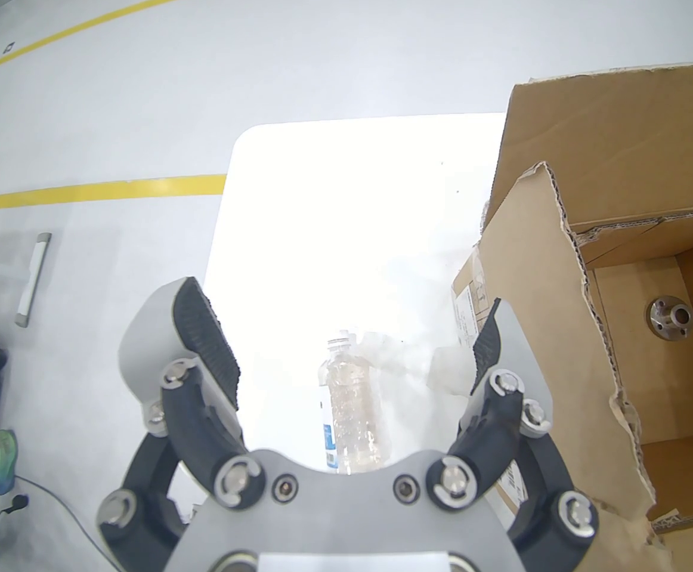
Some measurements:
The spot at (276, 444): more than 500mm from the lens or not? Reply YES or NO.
NO.

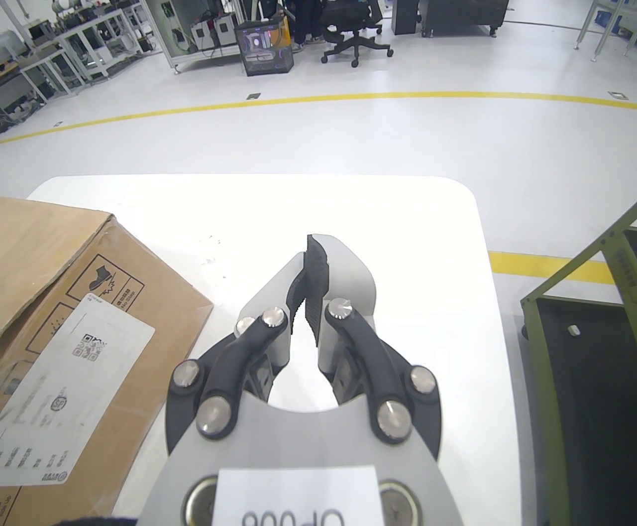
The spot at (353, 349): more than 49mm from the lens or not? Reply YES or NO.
YES.

